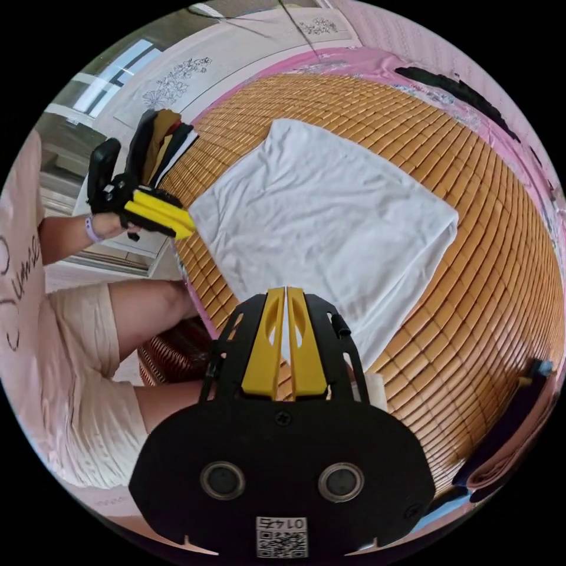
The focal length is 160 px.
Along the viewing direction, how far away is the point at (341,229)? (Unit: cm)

25 cm.

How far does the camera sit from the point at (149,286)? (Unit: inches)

16 in.

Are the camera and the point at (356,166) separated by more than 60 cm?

No.

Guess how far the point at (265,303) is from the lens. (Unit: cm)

10 cm.

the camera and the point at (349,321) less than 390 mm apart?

Yes.

